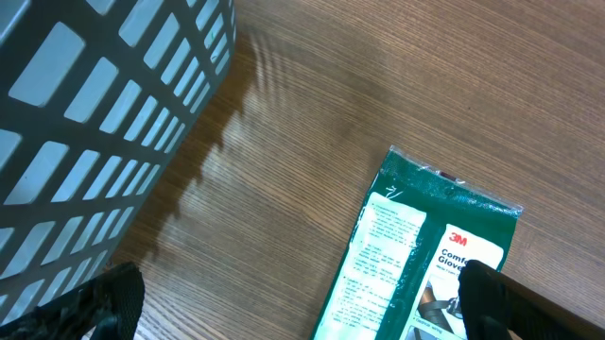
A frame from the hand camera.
lateral correction for the grey lattice basket located at <114, 64>: left: 0.075 m
fingertip plane to the grey lattice basket located at <114, 64>: 0.057 m
Tool tip up/down in camera frame to the grey lattice basket located at <114, 64>: up
the packet located at <433, 225> approach-axis distance ahead of gripper: 0.150 m
the packet located at <433, 225> left or right of hand: right
